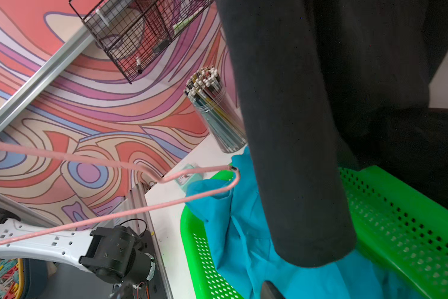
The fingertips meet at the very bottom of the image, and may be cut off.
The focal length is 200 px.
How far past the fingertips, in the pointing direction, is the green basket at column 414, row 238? 10.7 cm
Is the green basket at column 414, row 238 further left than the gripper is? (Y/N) N
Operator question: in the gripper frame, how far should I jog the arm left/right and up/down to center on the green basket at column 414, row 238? right: 23.4 cm, then down: 6.4 cm
